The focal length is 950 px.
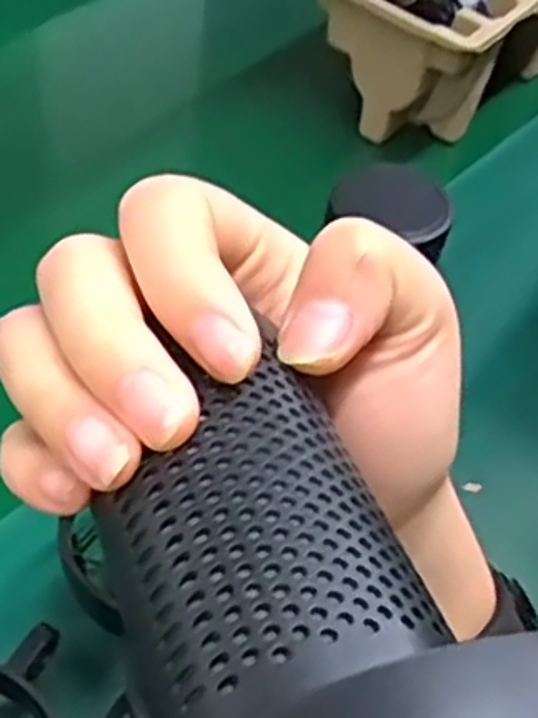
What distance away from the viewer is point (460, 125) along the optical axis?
743 millimetres

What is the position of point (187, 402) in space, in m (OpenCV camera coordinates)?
(-0.015, 0.008, 0.171)

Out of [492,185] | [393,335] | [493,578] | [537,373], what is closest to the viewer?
[393,335]

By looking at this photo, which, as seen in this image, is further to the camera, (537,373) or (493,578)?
(537,373)

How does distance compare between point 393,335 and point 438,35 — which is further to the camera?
point 438,35

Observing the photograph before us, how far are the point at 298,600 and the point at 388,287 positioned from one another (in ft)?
0.257

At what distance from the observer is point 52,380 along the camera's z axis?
0.596 ft

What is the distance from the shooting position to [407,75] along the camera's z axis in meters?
0.684

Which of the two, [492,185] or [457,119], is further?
[492,185]

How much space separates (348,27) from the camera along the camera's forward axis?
0.695 m

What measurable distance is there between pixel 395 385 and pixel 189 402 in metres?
0.064

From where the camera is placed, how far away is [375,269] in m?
0.199

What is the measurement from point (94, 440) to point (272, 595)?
47 millimetres

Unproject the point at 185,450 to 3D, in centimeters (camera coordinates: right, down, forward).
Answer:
(-1.5, 1.7, 17.3)

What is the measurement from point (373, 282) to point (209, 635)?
0.085 meters

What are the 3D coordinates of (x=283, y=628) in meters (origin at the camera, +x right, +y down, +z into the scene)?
(0.002, 0.042, 0.144)

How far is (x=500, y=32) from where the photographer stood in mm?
652

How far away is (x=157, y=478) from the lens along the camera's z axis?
0.565 ft

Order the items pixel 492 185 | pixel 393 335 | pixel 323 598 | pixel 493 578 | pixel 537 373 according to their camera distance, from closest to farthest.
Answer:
pixel 323 598
pixel 393 335
pixel 493 578
pixel 537 373
pixel 492 185

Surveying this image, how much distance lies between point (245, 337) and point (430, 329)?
56 mm

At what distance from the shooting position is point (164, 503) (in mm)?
169

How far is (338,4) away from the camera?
2.259ft

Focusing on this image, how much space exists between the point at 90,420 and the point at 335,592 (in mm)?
57
